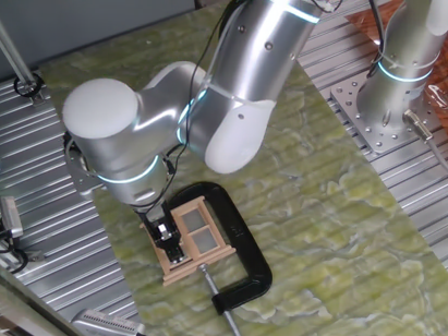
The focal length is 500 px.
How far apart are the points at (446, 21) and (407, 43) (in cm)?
8.5
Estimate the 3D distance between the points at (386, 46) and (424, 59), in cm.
8.4
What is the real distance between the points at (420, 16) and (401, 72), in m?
0.15
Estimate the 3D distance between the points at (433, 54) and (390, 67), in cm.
9.1
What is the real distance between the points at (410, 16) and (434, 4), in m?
0.07
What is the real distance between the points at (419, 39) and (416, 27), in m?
0.03
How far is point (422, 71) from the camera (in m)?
1.06
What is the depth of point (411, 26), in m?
0.97
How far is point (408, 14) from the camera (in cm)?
95.6
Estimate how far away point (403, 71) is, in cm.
106.2
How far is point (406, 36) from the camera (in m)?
0.99
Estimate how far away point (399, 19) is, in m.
0.98
